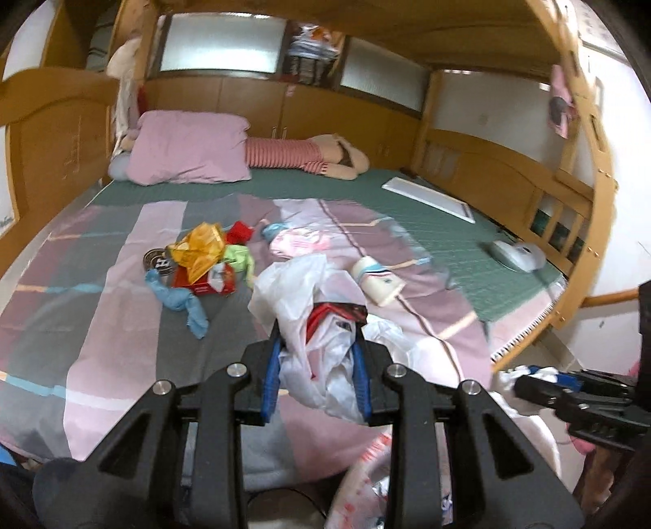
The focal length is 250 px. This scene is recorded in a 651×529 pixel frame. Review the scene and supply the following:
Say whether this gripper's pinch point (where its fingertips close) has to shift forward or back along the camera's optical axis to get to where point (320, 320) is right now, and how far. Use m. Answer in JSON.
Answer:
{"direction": "back", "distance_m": 0.036}

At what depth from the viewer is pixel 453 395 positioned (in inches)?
2.53

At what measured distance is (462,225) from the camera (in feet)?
3.106

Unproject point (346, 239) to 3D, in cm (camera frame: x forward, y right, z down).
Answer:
(61.2, 7.7, -5.6)

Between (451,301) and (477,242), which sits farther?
(477,242)

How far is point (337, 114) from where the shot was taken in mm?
1395

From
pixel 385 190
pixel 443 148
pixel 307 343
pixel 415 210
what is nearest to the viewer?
pixel 307 343

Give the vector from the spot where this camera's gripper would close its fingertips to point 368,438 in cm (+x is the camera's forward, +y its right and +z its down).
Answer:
(10.3, 6.2, 17.0)

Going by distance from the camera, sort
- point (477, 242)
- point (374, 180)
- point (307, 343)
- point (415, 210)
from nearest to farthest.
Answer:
1. point (307, 343)
2. point (477, 242)
3. point (415, 210)
4. point (374, 180)

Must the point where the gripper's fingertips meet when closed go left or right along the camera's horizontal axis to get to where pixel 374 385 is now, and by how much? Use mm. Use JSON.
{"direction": "right", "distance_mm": 19}

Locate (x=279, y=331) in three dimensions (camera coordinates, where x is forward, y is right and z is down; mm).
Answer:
(97, -14, 28)

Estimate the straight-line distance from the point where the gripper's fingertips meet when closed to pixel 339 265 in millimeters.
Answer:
376

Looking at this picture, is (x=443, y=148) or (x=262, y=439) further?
(x=443, y=148)

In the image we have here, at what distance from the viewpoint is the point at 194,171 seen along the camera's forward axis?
0.777 metres

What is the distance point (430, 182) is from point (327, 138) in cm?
89.0

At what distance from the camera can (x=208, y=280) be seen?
1.154 feet

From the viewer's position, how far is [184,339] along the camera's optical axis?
28.5 centimetres

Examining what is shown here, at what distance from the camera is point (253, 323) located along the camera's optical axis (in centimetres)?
33.6

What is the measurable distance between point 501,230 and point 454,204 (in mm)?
318

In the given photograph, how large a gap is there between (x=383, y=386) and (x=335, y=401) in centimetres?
3.0

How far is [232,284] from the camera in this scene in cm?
37.6

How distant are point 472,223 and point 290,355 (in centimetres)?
123.1

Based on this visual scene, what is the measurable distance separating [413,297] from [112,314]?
528mm

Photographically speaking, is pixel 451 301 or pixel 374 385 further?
pixel 451 301

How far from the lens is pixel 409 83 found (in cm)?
142.0

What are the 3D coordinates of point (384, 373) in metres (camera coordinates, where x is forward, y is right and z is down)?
(0.075, 0.023, 0.037)

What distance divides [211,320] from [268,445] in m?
0.189
